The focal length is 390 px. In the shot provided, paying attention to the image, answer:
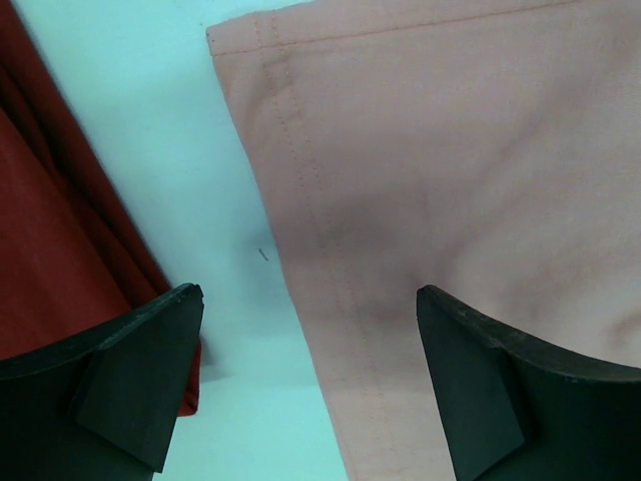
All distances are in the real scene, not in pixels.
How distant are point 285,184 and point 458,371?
0.310ft

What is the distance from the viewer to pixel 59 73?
0.539ft

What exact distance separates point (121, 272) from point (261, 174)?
3.14 inches

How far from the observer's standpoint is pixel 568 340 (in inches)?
5.98

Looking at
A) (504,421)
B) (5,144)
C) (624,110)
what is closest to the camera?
(504,421)

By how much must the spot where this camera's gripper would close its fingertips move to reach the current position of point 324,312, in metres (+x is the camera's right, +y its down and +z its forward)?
(0.006, 0.013, 0.027)

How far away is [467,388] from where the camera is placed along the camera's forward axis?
97mm

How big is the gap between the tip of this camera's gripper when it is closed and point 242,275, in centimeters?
4.3

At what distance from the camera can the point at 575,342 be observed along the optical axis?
0.152 metres

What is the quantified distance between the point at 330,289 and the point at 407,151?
0.217ft

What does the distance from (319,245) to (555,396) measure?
0.113 metres

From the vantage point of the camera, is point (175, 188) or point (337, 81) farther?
point (175, 188)

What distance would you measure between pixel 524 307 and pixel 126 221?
0.176 meters

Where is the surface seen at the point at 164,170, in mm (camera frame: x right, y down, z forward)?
(-69, -33, 169)

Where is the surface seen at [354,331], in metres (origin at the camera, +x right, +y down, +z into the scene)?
(0.014, 0.038, 0.176)

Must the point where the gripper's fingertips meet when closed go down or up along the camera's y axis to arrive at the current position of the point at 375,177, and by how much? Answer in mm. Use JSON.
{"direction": "up", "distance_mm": 42}

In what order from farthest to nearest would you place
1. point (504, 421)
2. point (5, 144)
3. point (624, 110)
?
point (5, 144) > point (624, 110) > point (504, 421)

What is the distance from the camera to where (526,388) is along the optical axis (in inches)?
2.73

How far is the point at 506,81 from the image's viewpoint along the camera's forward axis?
125 mm

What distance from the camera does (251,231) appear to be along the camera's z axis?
17.0cm

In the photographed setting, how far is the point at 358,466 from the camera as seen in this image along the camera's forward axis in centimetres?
20.7

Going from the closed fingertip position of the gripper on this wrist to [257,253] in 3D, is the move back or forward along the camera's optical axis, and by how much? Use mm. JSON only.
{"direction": "forward", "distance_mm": 24}

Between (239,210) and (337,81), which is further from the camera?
(239,210)

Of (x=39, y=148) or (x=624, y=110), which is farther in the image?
(x=39, y=148)

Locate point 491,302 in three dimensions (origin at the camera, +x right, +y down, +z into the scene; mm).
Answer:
(66, 22, 154)

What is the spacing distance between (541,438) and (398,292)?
3.89 inches

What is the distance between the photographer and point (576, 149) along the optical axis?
127 millimetres
